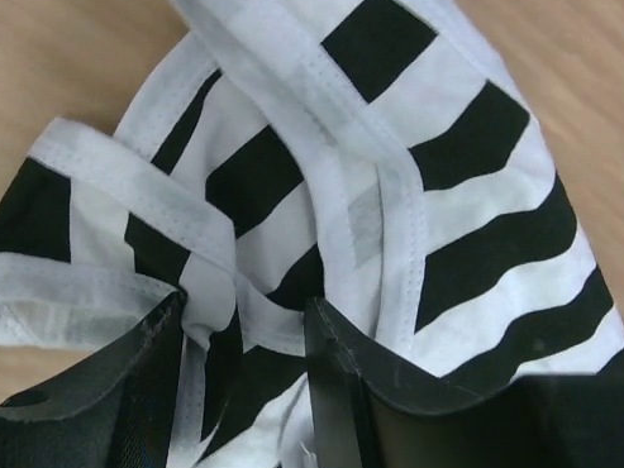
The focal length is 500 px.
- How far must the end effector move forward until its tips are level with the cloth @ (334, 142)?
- 0.025 m.
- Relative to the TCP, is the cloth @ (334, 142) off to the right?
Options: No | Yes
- Yes
